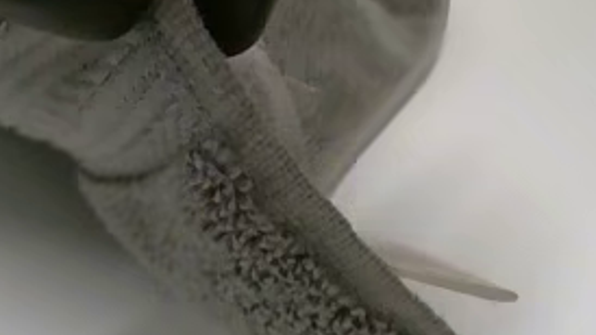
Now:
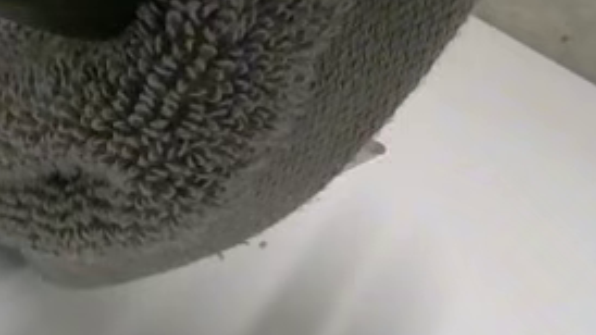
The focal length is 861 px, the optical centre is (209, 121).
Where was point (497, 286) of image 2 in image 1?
out of view
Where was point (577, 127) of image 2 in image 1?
out of view
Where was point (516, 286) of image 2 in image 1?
out of view
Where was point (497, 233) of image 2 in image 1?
out of view
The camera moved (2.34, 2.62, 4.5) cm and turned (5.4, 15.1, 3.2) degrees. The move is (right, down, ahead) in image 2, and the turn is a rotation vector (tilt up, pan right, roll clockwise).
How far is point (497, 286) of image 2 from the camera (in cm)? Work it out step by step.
In image 1: out of view, so can't triangulate
Estimated depth ≈ 42.5 cm
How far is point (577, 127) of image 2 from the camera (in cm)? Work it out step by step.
In image 1: out of view, so can't triangulate
Estimated depth ≈ 56.6 cm
